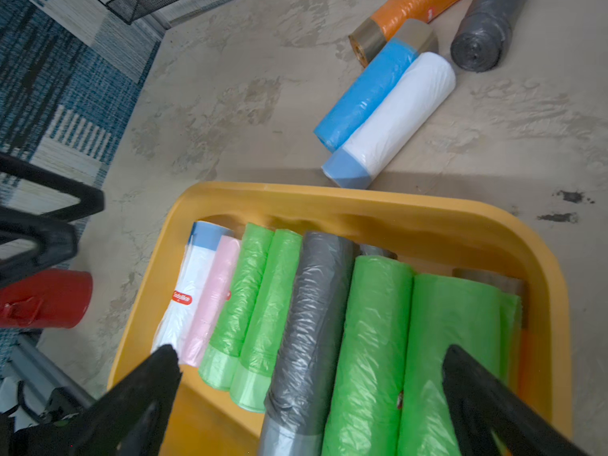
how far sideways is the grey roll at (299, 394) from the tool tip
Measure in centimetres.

0.7 centimetres to the left

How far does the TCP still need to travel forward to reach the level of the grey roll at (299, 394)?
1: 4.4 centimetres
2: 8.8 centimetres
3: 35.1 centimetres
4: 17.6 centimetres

1: 4.4 centimetres

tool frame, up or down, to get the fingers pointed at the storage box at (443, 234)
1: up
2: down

2: down

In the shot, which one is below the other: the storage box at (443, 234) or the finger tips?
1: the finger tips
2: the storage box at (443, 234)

1: the finger tips

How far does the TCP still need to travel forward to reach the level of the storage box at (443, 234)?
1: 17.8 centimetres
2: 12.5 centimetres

2: 12.5 centimetres

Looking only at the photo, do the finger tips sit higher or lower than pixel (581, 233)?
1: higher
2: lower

2: lower

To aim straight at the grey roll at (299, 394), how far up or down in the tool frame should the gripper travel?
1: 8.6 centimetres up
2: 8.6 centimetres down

2: 8.6 centimetres down

